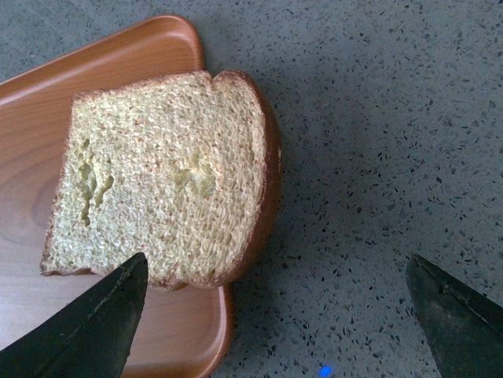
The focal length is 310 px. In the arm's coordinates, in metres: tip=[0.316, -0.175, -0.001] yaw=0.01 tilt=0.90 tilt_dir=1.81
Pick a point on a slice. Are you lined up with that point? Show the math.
Slice: at (170, 175)
Going straight down, the gripper lands at: (299, 278)
Error right in the image ≈ -0.054 m
Error up in the image ≈ 0.044 m
Image right, in the arm's axes = (cos(yaw), sin(yaw)) = (cos(0.01), sin(0.01)) = (1.000, 0.010)
Image up, in the arm's axes = (-sin(yaw), cos(yaw)) = (-0.010, 1.000)
Move = error right × image right + error up × image up = -0.054 × (1.000, 0.010) + 0.044 × (-0.010, 1.000) = (-0.054, 0.043) m
Goal = tip + move = (0.316, -0.175) + (-0.054, 0.043) = (0.262, -0.132) m
Distance to move = √((-0.054)² + 0.043²) = 0.069 m
Lined up (within 0.02 m)? 0.069 ≥ 0.02, so no
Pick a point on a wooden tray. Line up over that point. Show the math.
Wooden tray: at (182, 338)
Going straight down, the gripper lands at: (299, 278)
Error right in the image ≈ -0.062 m
Error up in the image ≈ -0.030 m
Image right, in the arm's axes = (cos(yaw), sin(yaw)) = (cos(0.01), sin(0.01)) = (1.000, 0.010)
Image up, in the arm's axes = (-sin(yaw), cos(yaw)) = (-0.010, 1.000)
Move = error right × image right + error up × image up = -0.062 × (1.000, 0.010) + (-0.030) × (-0.010, 1.000) = (-0.062, -0.031) m
Goal = tip + move = (0.316, -0.175) + (-0.062, -0.031) = (0.254, -0.206) m
Distance to move = √((-0.062)² + (-0.031)²) = 0.069 m
Already lined up (within 0.02 m)? 0.069 ≥ 0.02, so no
